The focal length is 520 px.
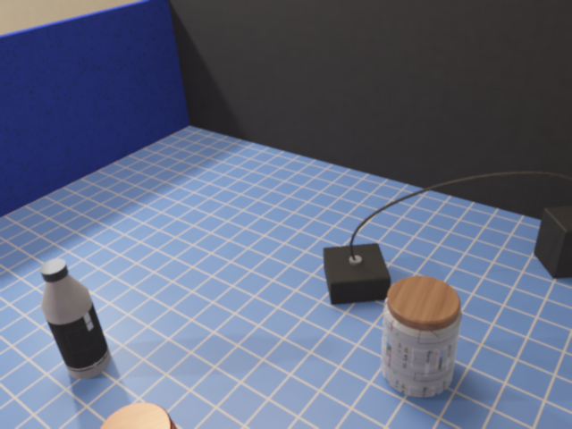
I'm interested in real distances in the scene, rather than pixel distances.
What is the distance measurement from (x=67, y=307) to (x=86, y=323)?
0.122 feet

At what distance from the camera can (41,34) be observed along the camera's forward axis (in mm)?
1028

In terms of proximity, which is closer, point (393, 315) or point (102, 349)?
point (393, 315)

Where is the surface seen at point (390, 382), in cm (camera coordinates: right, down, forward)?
(12.9, 20.8, 64.3)

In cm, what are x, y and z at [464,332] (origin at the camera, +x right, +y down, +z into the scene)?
(24.7, 16.4, 71.8)

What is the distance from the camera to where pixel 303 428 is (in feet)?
1.996

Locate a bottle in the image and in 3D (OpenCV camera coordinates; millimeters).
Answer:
(73,322), at (-263, 133, 643)

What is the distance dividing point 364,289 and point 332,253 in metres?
0.083

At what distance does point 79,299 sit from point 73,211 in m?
0.477

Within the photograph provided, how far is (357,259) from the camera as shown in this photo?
2.601 feet

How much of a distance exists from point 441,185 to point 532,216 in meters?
0.353

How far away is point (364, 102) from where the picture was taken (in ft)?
3.427

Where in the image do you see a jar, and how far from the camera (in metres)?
(420,335), 0.575 metres

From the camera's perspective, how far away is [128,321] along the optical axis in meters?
0.781

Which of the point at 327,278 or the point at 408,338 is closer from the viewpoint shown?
the point at 408,338

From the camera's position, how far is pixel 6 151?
3.405 ft

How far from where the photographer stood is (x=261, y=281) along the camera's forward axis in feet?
2.753

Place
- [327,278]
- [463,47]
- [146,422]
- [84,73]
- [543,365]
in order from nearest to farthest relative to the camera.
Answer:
[146,422] < [543,365] < [327,278] < [463,47] < [84,73]

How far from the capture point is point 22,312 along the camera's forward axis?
32.05 inches
